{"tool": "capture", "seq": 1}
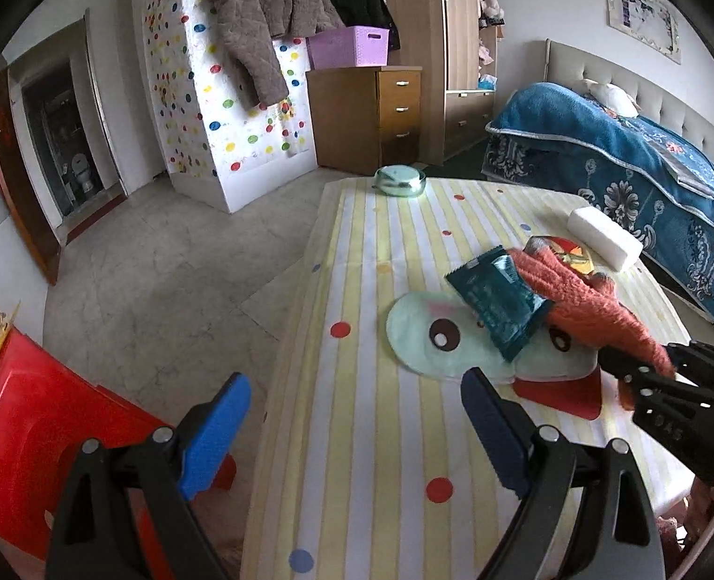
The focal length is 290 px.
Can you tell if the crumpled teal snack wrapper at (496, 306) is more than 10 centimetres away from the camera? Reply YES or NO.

YES.

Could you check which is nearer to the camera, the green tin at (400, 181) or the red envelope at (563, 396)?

The red envelope.

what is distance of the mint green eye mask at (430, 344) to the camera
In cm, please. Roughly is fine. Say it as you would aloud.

Nineteen centimetres.

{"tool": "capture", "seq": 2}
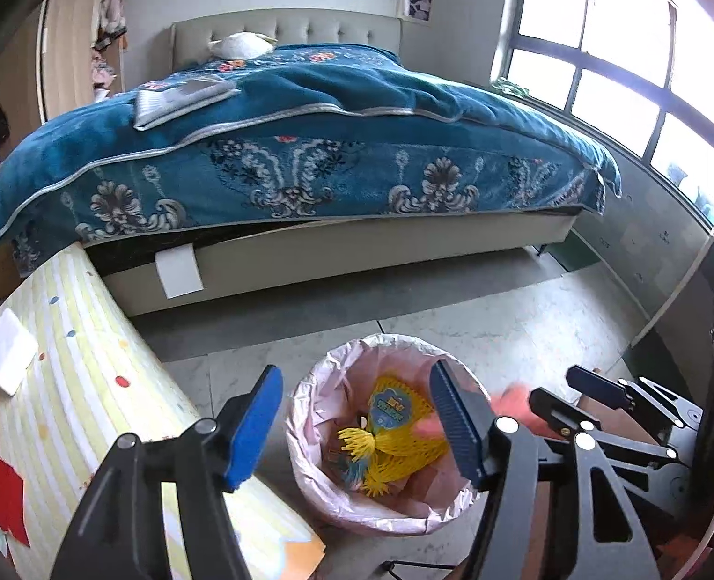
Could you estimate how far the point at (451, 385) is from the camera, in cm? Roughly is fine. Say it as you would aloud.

Ten centimetres.

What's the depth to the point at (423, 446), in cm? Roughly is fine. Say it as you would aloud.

Thirty-seven centimetres.

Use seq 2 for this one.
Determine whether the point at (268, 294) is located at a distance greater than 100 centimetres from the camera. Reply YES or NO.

NO.

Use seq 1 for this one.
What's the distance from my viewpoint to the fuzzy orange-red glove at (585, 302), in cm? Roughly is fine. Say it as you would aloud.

Sixteen centimetres.

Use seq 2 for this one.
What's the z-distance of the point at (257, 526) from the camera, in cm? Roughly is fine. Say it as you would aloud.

Thirteen centimetres.

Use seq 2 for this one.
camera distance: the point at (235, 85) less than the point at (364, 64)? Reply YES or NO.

YES.

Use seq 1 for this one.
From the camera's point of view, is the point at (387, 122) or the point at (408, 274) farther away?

The point at (387, 122).

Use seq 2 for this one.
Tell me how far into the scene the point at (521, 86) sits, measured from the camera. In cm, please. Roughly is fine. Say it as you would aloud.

One hundred forty-four centimetres.

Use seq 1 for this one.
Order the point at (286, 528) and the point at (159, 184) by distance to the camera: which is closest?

The point at (286, 528).

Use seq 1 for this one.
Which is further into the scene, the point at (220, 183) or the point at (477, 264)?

The point at (220, 183).

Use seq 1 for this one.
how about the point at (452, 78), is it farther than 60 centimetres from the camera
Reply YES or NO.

YES.

